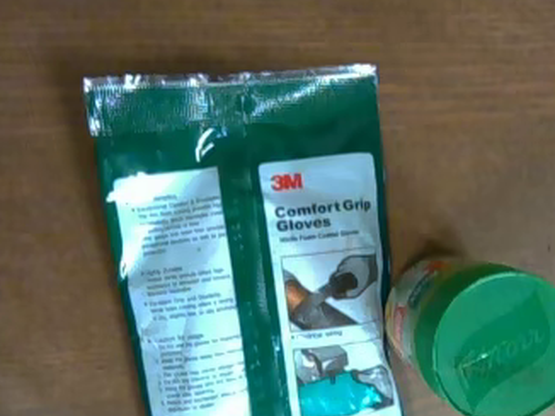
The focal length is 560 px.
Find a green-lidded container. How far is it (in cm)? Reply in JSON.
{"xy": [482, 328], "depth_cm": 22.5}
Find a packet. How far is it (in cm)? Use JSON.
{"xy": [240, 156], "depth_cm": 27.2}
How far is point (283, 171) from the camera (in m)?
0.28
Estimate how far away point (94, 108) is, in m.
0.24
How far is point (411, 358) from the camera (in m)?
0.25
